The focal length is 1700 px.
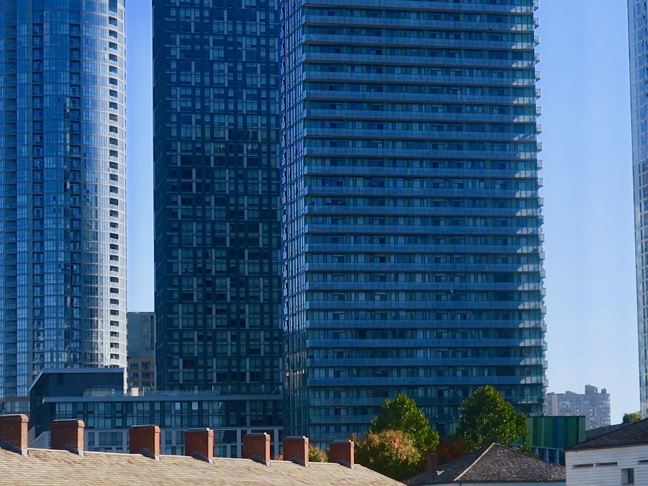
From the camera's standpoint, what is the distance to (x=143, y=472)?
2546 inches

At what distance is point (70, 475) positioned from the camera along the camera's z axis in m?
59.9

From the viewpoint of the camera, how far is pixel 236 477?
70.4 meters

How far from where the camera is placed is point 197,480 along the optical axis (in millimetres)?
66742

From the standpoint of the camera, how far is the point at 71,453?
2546 inches

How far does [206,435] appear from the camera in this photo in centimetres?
7386

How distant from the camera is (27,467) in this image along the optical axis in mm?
59225

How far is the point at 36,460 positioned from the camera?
2393 inches

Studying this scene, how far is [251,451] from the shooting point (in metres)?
77.9
